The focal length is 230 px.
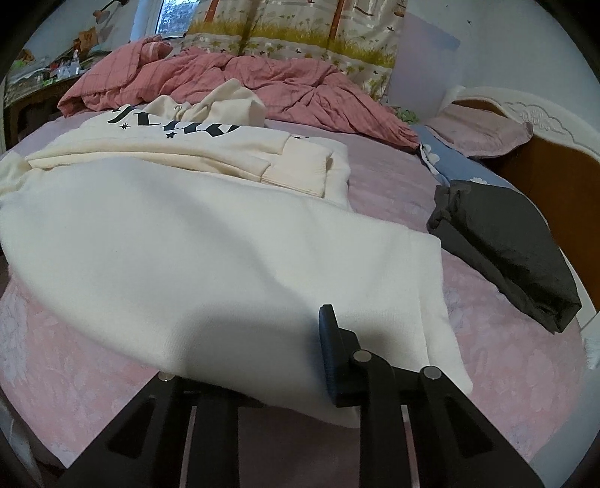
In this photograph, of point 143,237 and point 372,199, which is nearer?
point 143,237

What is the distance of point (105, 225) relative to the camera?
0.102 metres

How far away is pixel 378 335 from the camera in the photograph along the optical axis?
0.118 metres

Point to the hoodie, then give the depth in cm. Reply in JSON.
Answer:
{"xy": [209, 247], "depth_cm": 12.1}

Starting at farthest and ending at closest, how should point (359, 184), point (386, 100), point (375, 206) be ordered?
point (386, 100), point (359, 184), point (375, 206)

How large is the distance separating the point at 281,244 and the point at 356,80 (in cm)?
129.2

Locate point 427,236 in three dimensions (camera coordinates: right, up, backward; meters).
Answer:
(0.105, 0.014, -0.166)

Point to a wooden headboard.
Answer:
(554, 164)

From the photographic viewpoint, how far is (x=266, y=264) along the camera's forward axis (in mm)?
132

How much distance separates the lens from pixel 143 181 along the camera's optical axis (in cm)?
13.9

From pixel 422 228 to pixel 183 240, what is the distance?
287 millimetres

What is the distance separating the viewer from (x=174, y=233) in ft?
0.385

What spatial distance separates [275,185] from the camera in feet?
0.671

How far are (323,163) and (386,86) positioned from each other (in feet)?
4.167

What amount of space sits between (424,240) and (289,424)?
0.517 feet

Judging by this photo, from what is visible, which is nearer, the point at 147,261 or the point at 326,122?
the point at 147,261

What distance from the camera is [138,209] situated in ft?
0.387

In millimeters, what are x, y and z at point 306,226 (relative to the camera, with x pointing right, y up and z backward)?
(5, 18, -155)

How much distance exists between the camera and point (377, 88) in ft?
3.331

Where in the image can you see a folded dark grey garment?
(503, 244)
